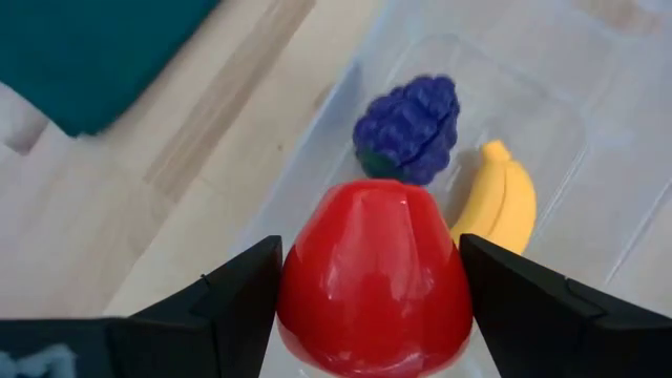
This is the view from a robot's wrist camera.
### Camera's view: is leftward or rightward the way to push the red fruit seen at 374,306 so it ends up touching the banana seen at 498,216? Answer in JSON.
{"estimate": "rightward"}

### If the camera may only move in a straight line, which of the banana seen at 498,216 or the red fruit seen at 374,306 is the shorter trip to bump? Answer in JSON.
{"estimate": "the red fruit"}

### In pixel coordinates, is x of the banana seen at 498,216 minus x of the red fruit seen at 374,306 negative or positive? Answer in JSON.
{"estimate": "positive"}

